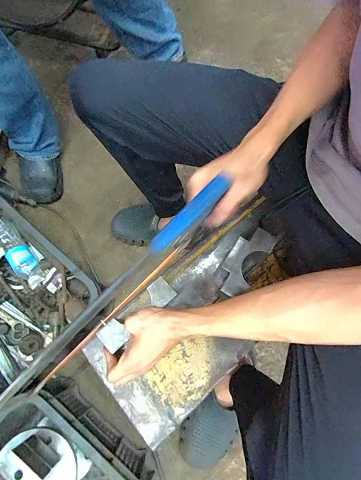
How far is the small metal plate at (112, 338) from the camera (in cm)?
38.2
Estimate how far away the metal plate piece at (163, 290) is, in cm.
40.3
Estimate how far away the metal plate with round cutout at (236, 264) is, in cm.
42.0
